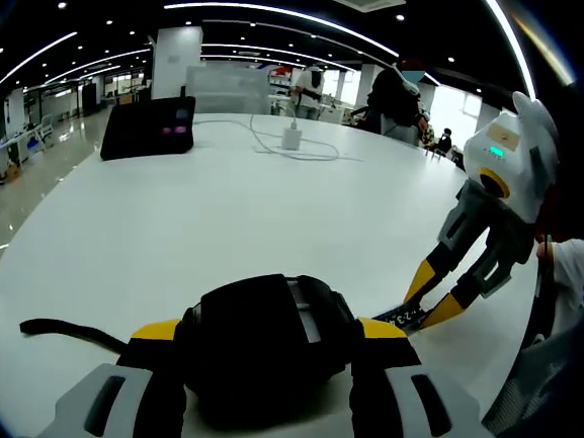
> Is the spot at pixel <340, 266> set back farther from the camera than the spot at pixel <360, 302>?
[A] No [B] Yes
B
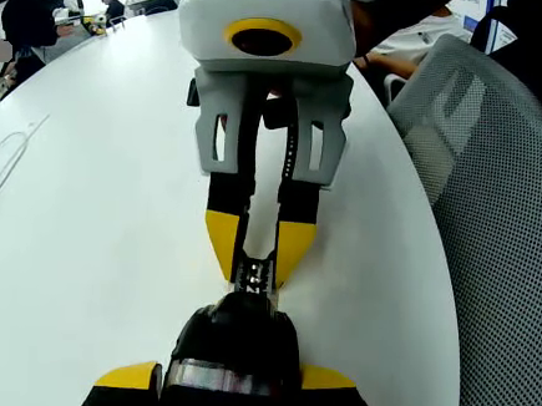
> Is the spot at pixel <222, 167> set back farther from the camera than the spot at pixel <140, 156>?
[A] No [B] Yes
A
